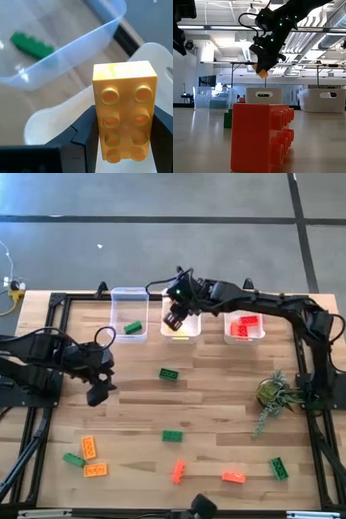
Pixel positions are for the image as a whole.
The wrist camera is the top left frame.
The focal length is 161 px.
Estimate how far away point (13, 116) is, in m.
0.24
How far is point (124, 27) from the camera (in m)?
0.29
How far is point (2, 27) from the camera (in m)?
0.28
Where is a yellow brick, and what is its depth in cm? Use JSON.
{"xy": [126, 110], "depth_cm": 8.3}
